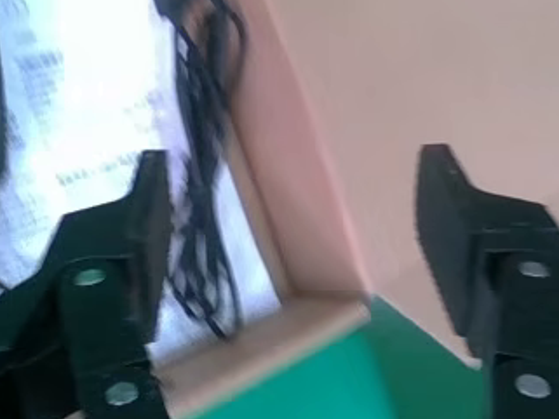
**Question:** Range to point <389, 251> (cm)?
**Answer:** Approx. 30.8 cm.

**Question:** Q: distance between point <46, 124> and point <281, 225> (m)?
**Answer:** Approx. 0.108 m.

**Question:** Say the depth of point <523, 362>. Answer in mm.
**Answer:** Approx. 98 mm.

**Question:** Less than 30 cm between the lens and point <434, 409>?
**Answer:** No.

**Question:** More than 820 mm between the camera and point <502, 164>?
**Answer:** No.

